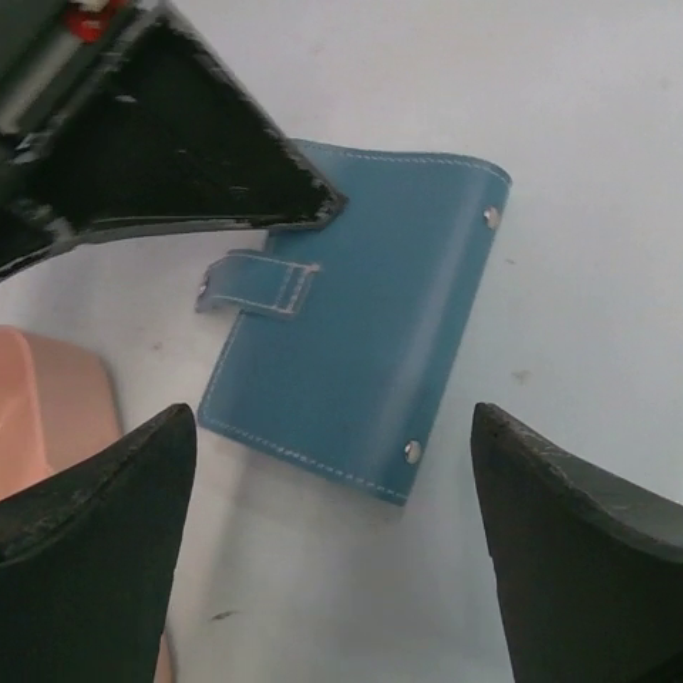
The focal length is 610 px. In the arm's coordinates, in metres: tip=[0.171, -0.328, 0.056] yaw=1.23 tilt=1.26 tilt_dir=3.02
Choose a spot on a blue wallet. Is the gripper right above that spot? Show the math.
Blue wallet: pixel (352, 295)
Where the gripper would land: (391, 433)
Gap right in the picture: about -0.013 m
Gap up in the picture: about 0.044 m
Picture right, in the arm's axes = (cos(yaw), sin(yaw)) = (cos(1.23), sin(1.23)) = (0.334, 0.942)
Picture up, in the arm's axes = (-sin(yaw), cos(yaw)) = (-0.942, 0.334)
Move = gap right * picture right + gap up * picture up = -0.013 * (0.334, 0.942) + 0.044 * (-0.942, 0.334) = (-0.046, 0.002) m
New position = tip + move = (0.171, -0.328) + (-0.046, 0.002) = (0.125, -0.326) m
Distance to move = sqrt((-0.046)^2 + 0.002^2) = 0.046 m
Lined up (within 0.02 m)? 0.046 >= 0.02, so no
